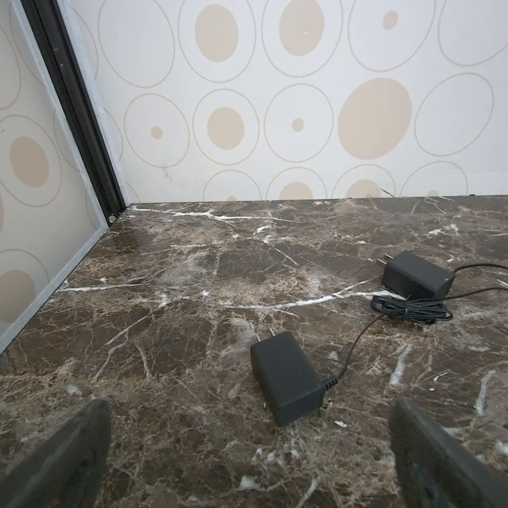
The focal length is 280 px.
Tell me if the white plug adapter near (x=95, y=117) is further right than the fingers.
white plug adapter not found

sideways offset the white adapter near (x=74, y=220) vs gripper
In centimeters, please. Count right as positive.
can't see any white adapter

